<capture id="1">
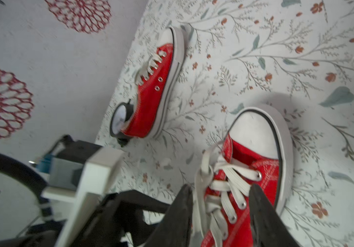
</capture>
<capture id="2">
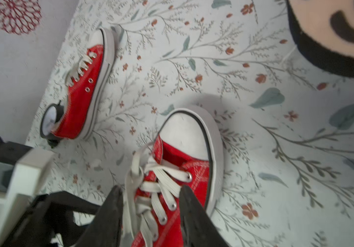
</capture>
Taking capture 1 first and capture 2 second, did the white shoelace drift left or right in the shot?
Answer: left
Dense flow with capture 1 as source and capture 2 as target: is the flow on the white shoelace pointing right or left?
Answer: left
